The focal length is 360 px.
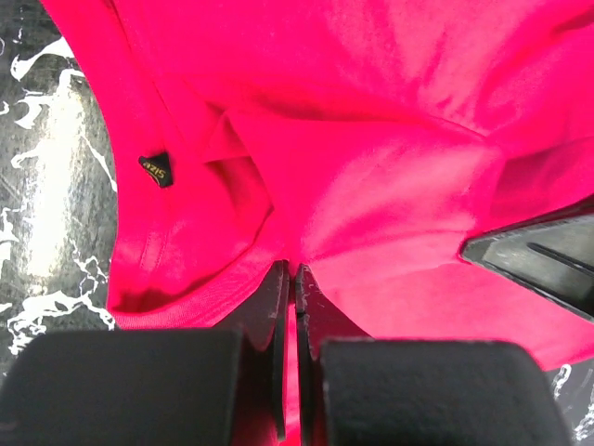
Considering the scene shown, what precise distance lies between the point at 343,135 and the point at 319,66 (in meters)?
0.037

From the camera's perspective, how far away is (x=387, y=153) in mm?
205

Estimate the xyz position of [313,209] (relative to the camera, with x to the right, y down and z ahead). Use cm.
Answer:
(0.8, -0.9, 19.9)

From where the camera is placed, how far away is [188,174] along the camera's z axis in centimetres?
18.2

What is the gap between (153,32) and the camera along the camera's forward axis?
15.3 cm

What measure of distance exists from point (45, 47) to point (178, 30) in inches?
2.14

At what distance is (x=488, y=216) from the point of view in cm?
26.5

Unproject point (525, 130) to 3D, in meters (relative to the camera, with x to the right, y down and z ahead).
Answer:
(0.156, -0.066, 0.246)

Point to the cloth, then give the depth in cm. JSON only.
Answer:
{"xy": [371, 186], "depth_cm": 21.1}

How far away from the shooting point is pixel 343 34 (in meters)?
0.183

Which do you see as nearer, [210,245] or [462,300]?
[210,245]

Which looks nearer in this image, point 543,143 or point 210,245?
point 210,245

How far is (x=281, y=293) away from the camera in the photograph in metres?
0.110

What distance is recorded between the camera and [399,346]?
0.128 ft

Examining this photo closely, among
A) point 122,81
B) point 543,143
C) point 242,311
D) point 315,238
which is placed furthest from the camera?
point 543,143

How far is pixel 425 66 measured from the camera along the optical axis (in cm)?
20.2

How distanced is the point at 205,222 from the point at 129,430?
168 mm

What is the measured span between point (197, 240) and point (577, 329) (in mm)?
387
